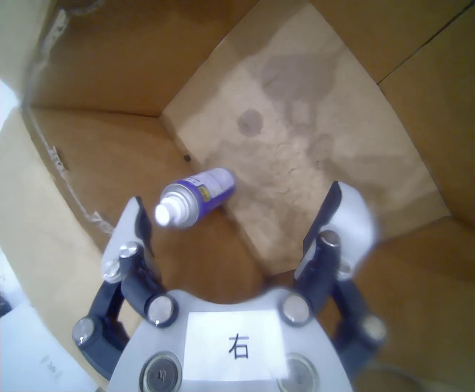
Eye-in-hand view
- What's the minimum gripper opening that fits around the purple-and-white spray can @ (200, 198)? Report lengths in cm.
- 4.3 centimeters
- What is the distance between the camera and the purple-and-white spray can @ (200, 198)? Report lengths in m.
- 0.168 meters
